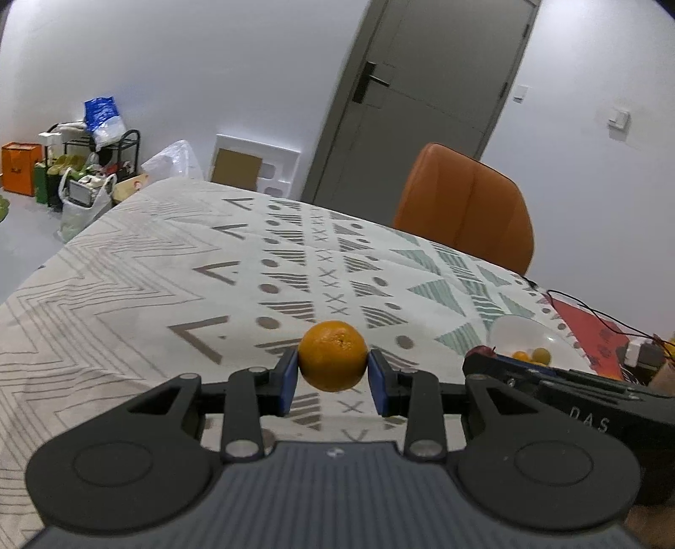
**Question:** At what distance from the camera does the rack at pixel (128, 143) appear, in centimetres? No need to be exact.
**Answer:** 128

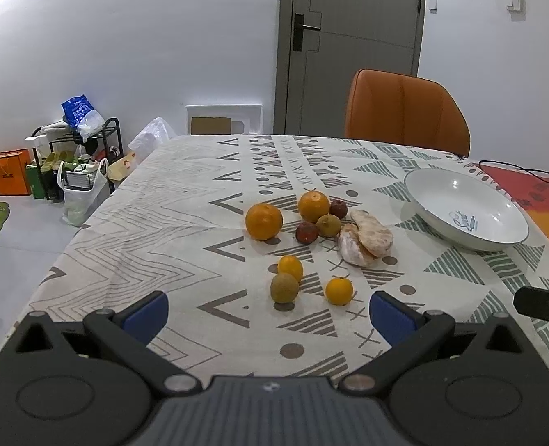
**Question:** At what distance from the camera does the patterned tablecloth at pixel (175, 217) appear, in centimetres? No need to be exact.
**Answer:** 36

